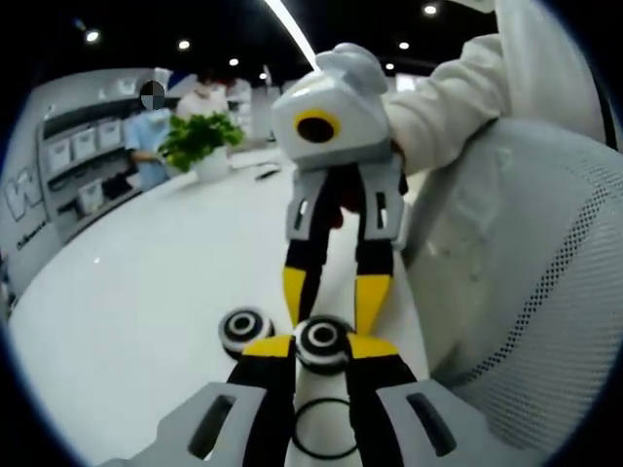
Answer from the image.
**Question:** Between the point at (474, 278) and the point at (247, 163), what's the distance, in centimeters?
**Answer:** 105.4

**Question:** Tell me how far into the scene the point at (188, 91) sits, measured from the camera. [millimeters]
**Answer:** 2338

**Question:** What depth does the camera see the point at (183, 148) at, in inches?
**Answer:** 23.4

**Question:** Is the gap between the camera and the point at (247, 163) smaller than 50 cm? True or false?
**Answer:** False

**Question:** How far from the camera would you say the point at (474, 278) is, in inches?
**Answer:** 5.8

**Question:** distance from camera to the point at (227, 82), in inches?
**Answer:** 115.7

